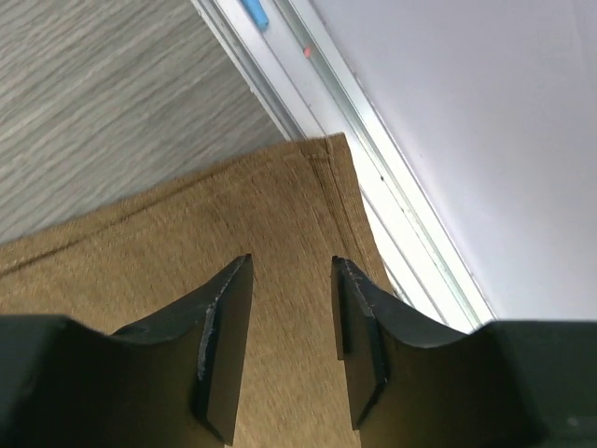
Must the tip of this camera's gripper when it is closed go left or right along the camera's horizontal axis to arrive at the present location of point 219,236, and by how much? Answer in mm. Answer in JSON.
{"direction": "left", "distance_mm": 34}

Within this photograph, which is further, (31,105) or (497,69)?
(497,69)

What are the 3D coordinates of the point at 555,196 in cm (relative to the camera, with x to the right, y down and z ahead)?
(13.2, -1.4, 18.6)

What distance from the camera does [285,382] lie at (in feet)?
0.629

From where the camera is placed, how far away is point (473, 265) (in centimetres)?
22.2

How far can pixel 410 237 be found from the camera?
203 millimetres

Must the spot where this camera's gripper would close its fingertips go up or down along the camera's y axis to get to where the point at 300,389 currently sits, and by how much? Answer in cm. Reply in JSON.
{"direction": "down", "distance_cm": 7.1}

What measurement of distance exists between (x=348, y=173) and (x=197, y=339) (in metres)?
0.123

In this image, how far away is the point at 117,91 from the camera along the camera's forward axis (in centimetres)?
15.0

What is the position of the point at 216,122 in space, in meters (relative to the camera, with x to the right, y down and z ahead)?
(-0.036, -0.044, 0.159)

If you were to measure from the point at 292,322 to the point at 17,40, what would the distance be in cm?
16.7

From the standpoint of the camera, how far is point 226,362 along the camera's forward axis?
92 mm

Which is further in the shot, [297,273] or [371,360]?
[297,273]

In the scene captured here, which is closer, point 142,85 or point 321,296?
point 142,85

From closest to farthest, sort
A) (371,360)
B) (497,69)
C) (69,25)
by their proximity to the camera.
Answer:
(371,360), (69,25), (497,69)

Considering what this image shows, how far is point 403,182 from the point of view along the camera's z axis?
19.7 cm

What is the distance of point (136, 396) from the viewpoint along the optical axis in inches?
2.00

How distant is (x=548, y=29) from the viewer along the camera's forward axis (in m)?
0.158

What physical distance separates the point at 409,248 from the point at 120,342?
0.180m

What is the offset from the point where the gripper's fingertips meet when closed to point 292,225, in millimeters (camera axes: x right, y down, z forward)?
(-1, -17, 26)

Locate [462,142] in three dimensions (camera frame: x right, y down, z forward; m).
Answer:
(0.083, -0.041, 0.186)

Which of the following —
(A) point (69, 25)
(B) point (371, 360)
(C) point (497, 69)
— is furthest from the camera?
(C) point (497, 69)

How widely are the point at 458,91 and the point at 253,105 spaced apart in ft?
0.325

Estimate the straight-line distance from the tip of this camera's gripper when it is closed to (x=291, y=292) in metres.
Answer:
0.036

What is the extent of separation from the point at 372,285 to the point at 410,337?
4.1 cm

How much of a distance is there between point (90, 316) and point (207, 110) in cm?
10.8

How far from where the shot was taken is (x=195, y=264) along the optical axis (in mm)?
170
